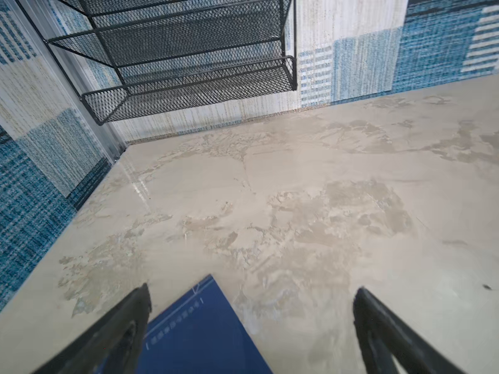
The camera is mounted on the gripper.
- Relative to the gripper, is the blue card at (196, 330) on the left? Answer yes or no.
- yes
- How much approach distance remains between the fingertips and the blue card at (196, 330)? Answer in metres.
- The blue card at (196, 330): 0.033 m.
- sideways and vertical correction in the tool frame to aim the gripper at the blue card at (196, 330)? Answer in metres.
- Go 0.039 m to the left and 0.078 m down.
